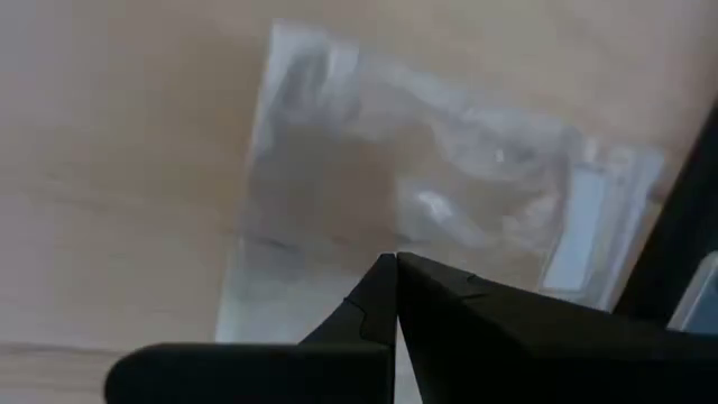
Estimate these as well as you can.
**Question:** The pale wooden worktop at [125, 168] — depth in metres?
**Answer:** ~0.086 m

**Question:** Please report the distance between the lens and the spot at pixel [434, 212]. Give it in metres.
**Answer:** ~0.116 m

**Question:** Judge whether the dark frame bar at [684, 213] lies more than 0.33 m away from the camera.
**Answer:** No

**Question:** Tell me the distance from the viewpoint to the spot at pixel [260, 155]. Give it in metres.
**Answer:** ~0.095 m

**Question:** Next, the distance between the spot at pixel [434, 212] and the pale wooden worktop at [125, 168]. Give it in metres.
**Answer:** ~0.086 m

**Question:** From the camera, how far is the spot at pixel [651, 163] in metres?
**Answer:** ~0.142 m

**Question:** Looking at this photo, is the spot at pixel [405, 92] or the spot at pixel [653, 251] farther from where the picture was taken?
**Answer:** The spot at pixel [653, 251]

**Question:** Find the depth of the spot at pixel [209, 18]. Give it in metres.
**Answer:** ~0.084 m

